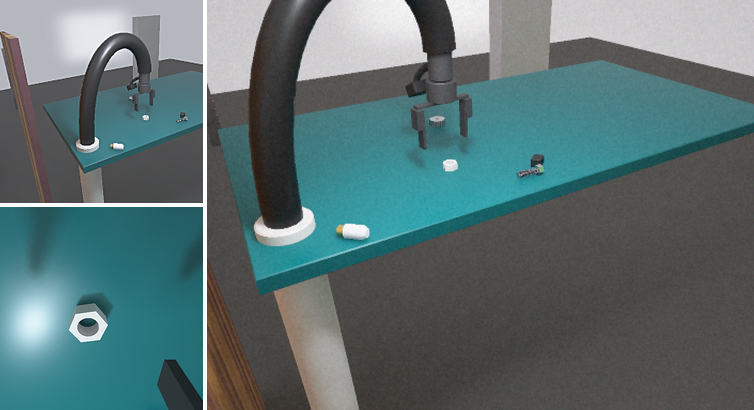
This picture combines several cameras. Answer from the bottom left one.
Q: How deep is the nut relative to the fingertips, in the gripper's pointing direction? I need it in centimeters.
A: roughly 5.2 centimetres
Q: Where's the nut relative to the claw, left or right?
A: right
